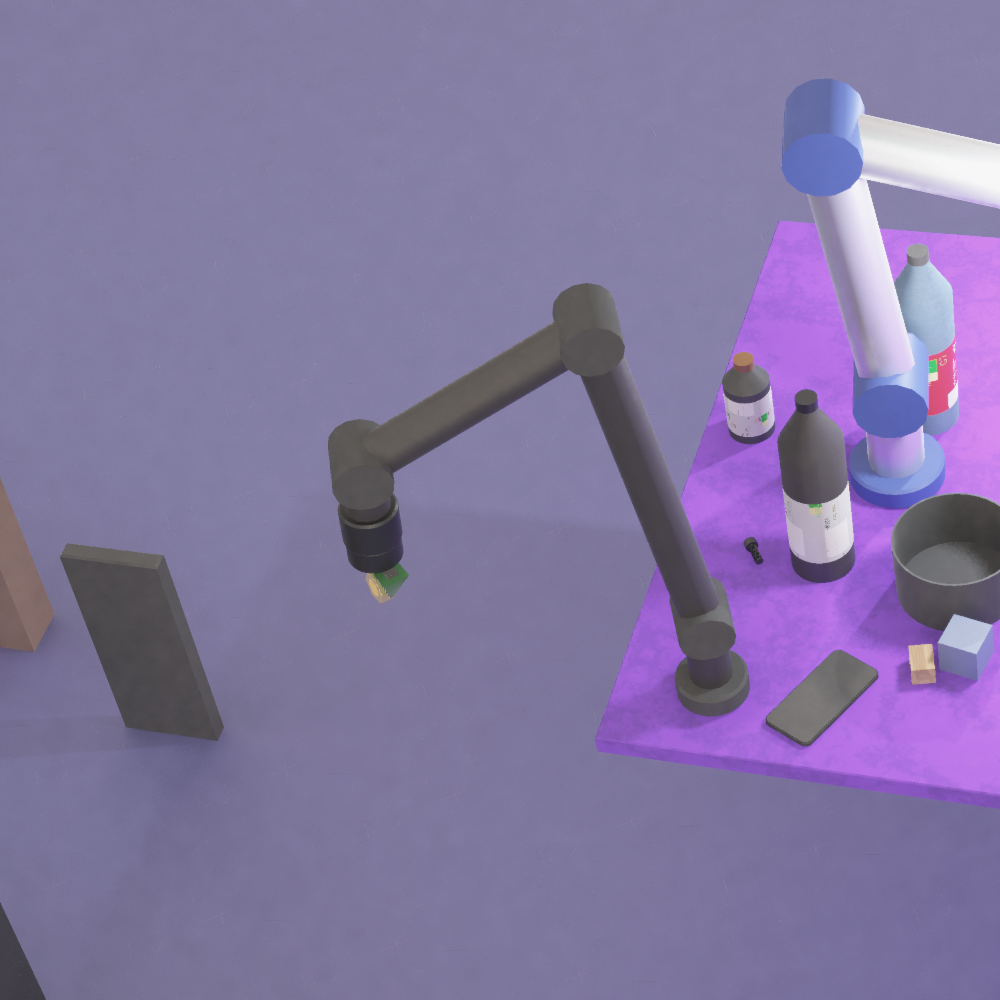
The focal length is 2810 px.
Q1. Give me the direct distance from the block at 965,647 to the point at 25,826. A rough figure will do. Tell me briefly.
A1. Best guess: 2.0 m.

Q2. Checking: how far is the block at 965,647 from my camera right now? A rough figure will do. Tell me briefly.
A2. Roughly 3.7 m.

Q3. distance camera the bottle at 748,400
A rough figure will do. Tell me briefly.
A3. 4.0 m, roughly.

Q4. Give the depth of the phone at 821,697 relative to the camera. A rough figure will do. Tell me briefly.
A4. 3.7 m, roughly.

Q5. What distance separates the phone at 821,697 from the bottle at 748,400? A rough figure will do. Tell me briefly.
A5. Roughly 0.5 m in a straight line.

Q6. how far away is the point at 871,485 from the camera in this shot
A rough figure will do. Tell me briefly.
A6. 3.9 m, roughly.

